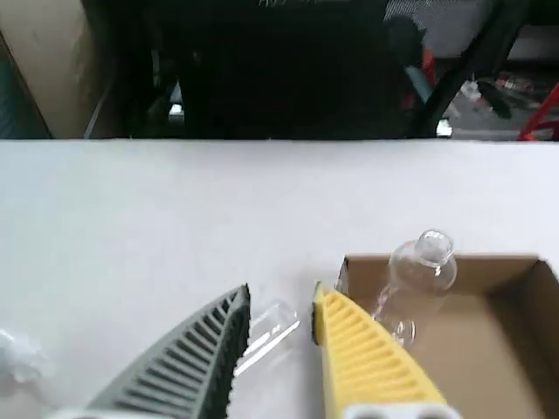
Depth of the spot at pixel (71, 313) from the viewer, in centimetres? Answer: 31.3
How far is it from the spot at pixel (71, 313) over to the spot at pixel (301, 381), in centimetres? Answer: 18.7
Which is farther from the spot the photo was taken from, the spot at pixel (216, 175) or the spot at pixel (301, 381)? Answer: spot at pixel (216, 175)
how far away is the spot at pixel (44, 78) from the camera in this shot
(in centimetres) Answer: 95.4
Checking: how far is the spot at pixel (532, 106) from my camera right now, in centimetres? Answer: 188.3
Range to the spot at pixel (301, 39), in centimetres? Answer: 53.1
Checking: how far is the spot at pixel (520, 284) from my camera right now, in centimetres? Answer: 31.7
